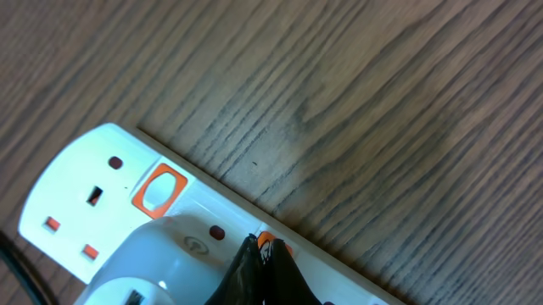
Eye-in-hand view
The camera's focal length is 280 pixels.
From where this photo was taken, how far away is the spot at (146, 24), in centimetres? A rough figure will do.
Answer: Roughly 15 cm.
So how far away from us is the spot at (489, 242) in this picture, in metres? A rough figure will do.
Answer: I'd estimate 0.13 m.
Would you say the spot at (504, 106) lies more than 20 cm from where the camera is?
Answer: no
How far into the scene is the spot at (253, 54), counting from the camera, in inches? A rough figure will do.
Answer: Roughly 6 in.
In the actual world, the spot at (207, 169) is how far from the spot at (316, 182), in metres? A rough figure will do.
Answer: Close to 0.06 m.
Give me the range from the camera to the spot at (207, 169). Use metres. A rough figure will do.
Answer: I'd say 0.14 m.
